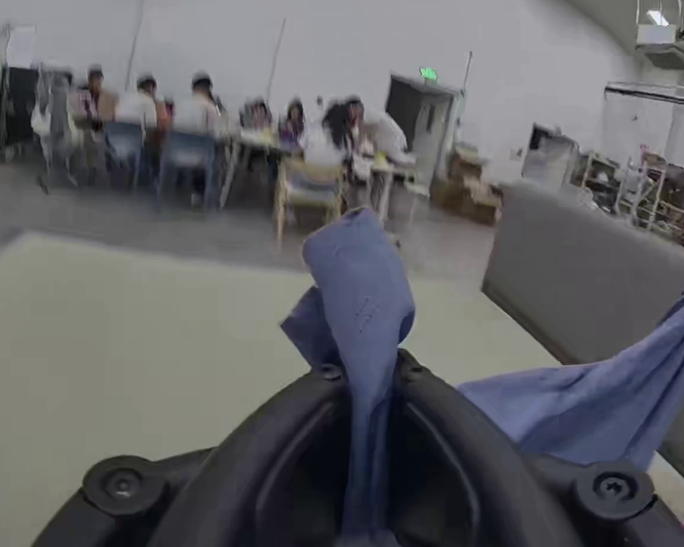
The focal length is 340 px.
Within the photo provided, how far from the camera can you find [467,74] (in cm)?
538.7

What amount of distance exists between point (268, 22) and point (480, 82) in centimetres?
421.3

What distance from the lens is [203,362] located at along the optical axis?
773 millimetres

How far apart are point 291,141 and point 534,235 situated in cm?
260.4

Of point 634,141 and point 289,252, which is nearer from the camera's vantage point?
point 289,252

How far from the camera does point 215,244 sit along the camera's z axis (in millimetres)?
2519

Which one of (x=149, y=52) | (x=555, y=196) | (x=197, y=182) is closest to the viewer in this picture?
(x=555, y=196)

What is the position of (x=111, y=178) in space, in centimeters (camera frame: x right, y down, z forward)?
(-282.7, -100.5, 337.5)

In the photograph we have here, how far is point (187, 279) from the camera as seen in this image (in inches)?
42.54

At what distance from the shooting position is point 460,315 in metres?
1.210

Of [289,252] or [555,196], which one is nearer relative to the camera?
[555,196]

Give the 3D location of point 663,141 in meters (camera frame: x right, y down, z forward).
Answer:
(8.302, -2.946, 5.462)

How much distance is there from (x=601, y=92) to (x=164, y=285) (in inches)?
399.80

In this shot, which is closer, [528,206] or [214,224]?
[528,206]

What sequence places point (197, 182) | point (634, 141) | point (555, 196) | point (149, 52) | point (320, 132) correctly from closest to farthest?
point (555, 196) < point (320, 132) < point (197, 182) < point (149, 52) < point (634, 141)

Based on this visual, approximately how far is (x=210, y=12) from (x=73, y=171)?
3385 millimetres

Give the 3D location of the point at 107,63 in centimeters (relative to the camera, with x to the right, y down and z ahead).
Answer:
(-409.3, -324.3, 398.3)

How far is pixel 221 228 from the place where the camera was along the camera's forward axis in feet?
9.281

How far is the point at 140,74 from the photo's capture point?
4242 mm

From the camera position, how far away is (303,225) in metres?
3.388

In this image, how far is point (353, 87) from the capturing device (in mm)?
5138

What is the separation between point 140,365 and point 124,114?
2.894m

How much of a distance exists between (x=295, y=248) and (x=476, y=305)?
70.32 inches
